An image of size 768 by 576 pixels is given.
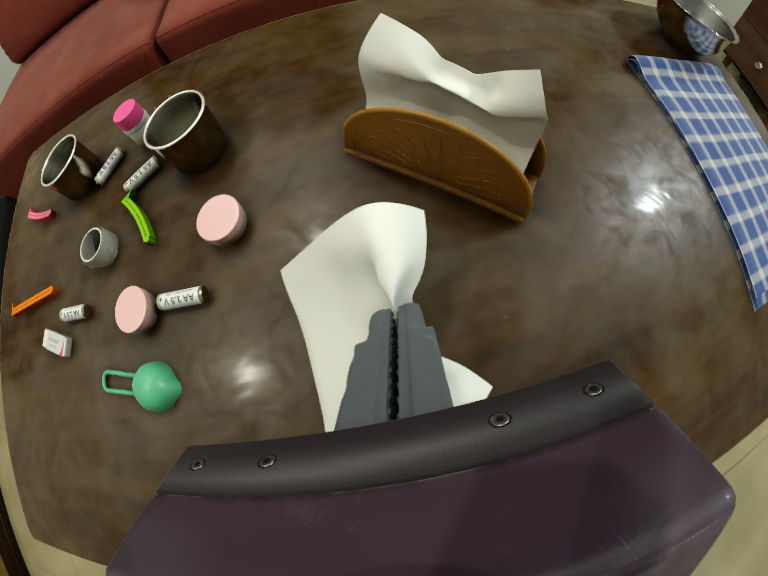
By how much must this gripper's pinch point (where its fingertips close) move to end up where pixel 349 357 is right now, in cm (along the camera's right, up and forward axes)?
(-3.1, -2.4, 3.8)

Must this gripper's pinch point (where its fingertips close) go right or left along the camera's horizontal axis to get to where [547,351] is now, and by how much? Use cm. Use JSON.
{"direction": "right", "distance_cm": 11.2}

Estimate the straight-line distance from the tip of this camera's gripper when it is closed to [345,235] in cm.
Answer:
6.0

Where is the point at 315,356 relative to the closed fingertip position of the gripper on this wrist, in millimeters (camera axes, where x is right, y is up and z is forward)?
(-57, -28, 60)

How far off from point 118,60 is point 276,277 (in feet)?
2.140

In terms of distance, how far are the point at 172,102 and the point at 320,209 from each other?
0.192 meters

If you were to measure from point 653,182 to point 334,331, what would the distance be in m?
0.325

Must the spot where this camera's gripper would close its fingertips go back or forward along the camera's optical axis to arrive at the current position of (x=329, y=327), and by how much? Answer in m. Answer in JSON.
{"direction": "forward", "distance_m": 0.050}

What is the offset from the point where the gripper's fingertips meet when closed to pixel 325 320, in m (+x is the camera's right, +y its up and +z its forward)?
(-0.048, -0.001, 0.052)

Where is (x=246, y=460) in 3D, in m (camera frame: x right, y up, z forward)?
(-0.032, -0.040, 0.070)

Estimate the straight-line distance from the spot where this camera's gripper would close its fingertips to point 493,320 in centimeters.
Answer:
9.4

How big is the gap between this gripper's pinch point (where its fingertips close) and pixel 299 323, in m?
0.101

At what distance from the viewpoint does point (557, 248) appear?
25.4cm

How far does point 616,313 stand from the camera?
0.238 meters

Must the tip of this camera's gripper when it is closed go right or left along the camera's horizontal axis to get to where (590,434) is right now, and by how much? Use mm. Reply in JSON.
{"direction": "right", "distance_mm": 27}

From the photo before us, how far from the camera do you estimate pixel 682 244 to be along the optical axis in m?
0.245

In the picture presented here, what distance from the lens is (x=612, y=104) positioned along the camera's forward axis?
0.284 metres

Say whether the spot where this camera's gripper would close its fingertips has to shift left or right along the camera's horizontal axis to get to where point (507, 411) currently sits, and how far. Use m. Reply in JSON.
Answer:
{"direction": "right", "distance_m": 0.016}

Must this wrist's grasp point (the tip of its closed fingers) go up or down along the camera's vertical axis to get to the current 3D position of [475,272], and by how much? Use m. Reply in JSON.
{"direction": "up", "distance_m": 0.032}

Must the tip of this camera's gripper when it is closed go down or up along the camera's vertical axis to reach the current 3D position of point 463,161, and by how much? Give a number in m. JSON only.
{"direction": "up", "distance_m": 0.108}
